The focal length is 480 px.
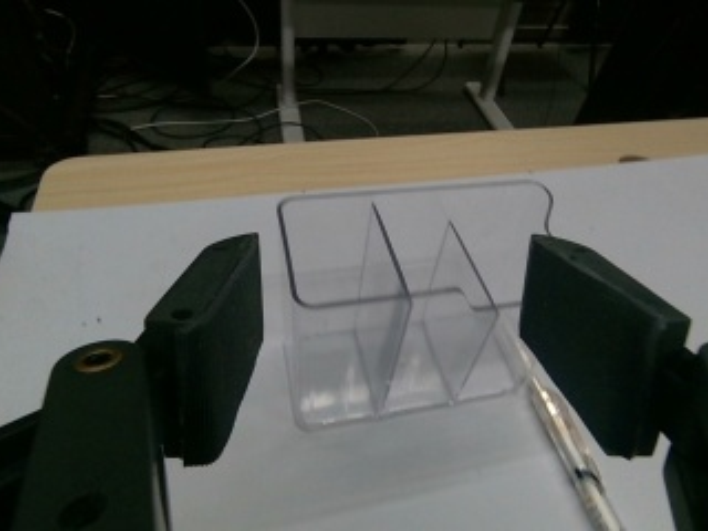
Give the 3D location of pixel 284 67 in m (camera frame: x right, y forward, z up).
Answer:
(-0.226, 1.562, 0.644)

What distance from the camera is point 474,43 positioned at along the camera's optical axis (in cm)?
216.3

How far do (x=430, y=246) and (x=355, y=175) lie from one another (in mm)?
186

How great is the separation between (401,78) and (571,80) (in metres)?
0.733

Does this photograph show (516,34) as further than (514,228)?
Yes

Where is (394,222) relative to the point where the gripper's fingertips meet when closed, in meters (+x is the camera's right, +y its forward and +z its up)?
(0.008, 0.121, 0.023)

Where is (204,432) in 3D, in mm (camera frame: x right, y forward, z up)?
(-24, 76, -27)

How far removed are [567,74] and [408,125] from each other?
885 mm

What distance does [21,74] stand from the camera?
41.35 inches

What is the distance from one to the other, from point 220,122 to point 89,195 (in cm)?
129.1

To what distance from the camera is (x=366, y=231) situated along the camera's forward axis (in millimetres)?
235

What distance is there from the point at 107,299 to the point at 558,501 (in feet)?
0.882

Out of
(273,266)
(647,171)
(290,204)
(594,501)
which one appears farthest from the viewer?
(647,171)

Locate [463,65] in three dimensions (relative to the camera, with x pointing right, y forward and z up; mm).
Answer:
(465, 2022, 849)

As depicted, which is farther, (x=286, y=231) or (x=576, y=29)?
(x=576, y=29)

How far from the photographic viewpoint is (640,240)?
1.198 ft

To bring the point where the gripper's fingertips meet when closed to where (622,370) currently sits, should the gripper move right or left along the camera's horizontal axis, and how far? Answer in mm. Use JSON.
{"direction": "right", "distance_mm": 32}

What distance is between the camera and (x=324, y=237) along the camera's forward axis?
229 mm

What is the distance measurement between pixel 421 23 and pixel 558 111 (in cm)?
64.0

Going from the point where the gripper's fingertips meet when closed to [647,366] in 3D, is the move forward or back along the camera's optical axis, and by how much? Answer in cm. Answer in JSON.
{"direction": "back", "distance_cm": 3.7}

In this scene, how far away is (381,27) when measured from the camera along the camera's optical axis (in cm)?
152.5

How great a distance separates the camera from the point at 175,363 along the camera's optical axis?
0.073 metres

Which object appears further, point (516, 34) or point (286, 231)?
point (516, 34)

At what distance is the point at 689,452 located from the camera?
0.223 ft

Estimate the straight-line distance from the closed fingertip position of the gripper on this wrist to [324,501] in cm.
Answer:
15.4

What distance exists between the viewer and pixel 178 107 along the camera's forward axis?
160.5cm

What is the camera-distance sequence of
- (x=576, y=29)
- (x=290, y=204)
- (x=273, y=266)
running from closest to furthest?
(x=290, y=204)
(x=273, y=266)
(x=576, y=29)
